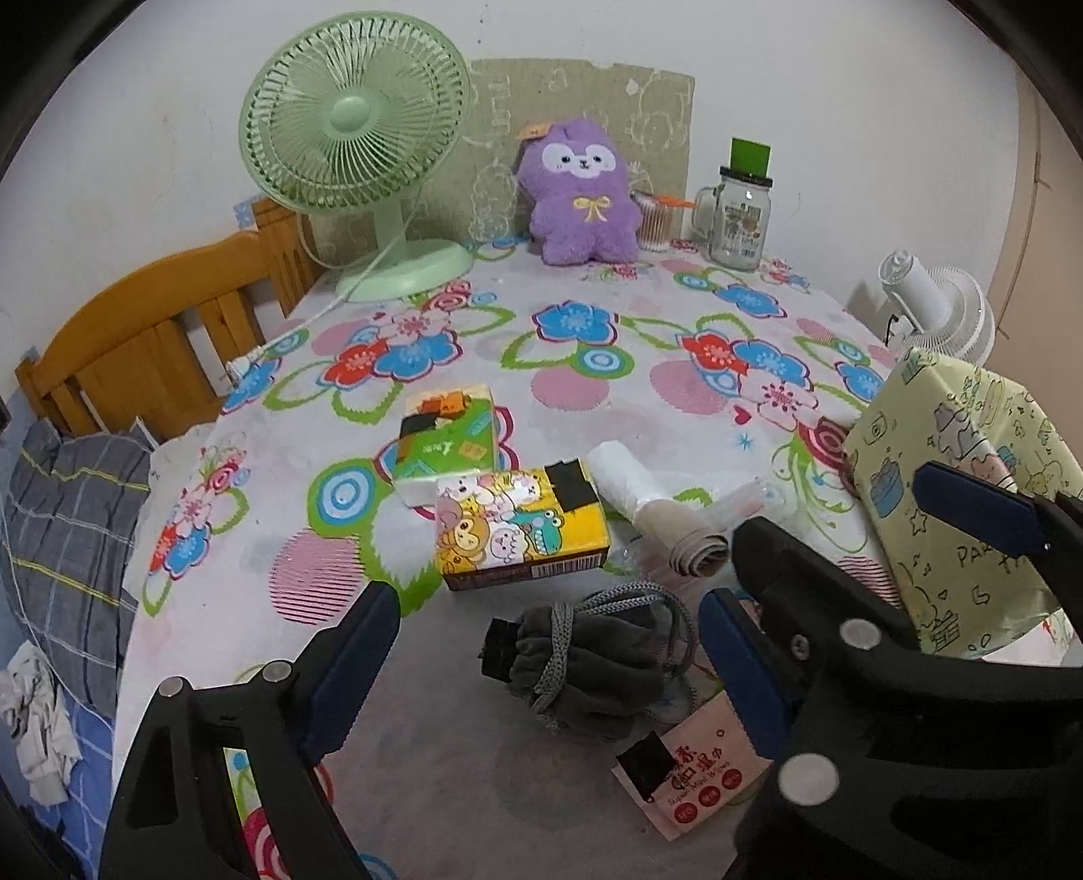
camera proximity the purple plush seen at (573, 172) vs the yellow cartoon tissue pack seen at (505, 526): The yellow cartoon tissue pack.
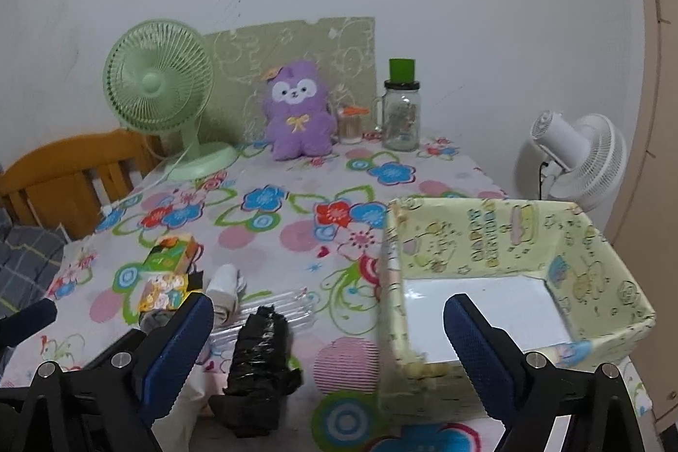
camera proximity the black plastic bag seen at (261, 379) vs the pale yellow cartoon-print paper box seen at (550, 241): The black plastic bag.
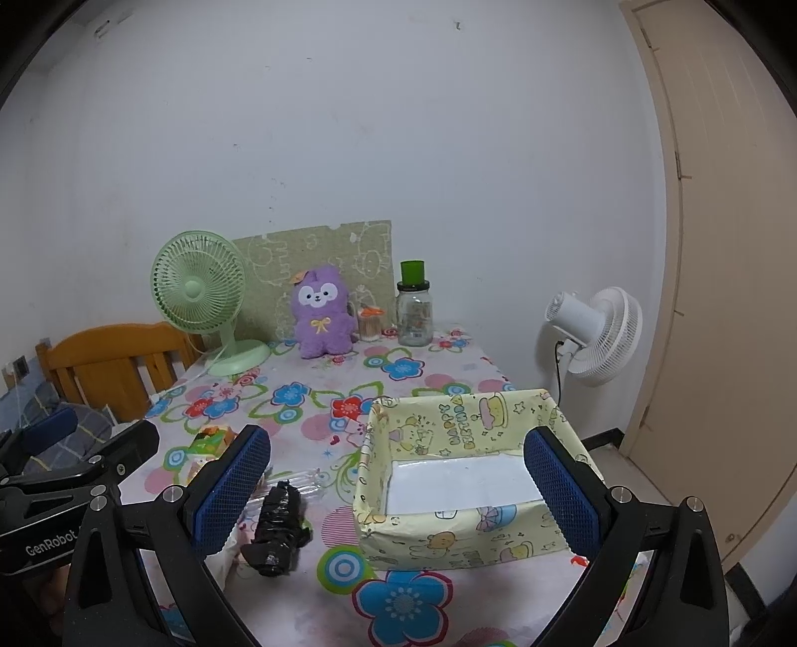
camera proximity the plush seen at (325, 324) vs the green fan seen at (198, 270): The green fan.
